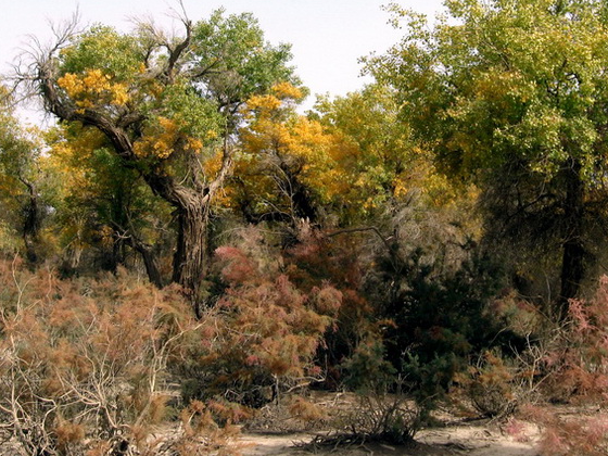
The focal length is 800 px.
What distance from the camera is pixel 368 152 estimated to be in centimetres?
2623

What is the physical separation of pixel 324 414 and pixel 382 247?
222 inches

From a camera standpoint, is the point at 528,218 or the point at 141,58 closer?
the point at 528,218

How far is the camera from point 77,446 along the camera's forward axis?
8.24m

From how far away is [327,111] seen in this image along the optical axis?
3000 centimetres

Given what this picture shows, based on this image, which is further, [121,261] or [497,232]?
[121,261]

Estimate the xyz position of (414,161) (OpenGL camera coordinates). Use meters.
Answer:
(3.65, 2.21, -26.39)

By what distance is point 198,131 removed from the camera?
21.4m

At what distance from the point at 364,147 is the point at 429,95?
37.6 ft

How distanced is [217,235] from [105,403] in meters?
18.4

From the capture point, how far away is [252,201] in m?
28.1

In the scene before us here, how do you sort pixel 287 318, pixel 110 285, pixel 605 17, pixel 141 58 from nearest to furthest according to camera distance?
pixel 287 318 → pixel 605 17 → pixel 110 285 → pixel 141 58

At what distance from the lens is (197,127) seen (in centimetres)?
2126

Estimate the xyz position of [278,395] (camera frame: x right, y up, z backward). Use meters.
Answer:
(-0.37, -2.45, -11.64)

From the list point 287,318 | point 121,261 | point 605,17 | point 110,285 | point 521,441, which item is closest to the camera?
point 521,441

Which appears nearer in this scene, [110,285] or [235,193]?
[110,285]

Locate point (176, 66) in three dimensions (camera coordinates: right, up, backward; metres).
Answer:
(-3.61, 4.57, -22.66)

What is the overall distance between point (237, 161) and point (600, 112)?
15523 millimetres

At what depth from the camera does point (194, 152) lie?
872 inches

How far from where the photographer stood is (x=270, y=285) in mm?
12583

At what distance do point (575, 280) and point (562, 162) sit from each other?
7.92 ft

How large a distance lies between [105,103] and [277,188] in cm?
680

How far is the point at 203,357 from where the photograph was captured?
11872mm
